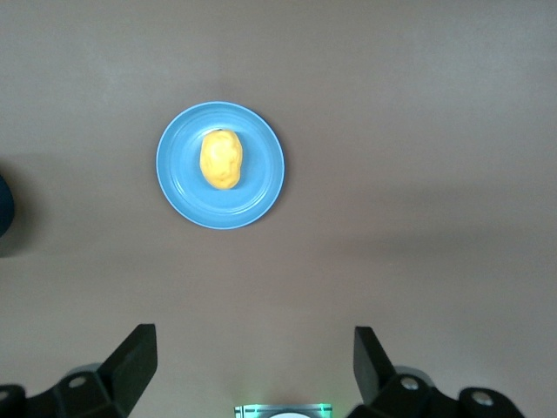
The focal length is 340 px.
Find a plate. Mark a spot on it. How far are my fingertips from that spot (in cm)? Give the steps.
Where the fingertips would meet: at (258, 333), depth ~ 16.4 cm
Plate: at (213, 208), depth ~ 55.5 cm
Forward = object depth - fingertip depth = 55.5 - 16.4 = 39.1 cm
Right of the fingertips ~ -9.9 cm
Down from the fingertips ~ -6.3 cm
Total distance = sqrt(forward**2 + right**2 + down**2) = sqrt(39.1**2 + (-9.9)**2 + (-6.3)**2) = 40.8 cm
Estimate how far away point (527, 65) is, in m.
0.50
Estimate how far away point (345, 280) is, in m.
0.59
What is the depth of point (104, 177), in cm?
55.2
